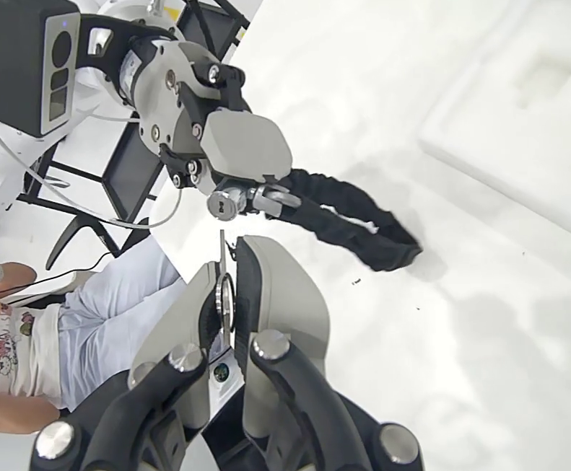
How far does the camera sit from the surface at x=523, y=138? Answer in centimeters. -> 35
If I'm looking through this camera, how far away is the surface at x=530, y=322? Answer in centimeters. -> 35
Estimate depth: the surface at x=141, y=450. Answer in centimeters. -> 6
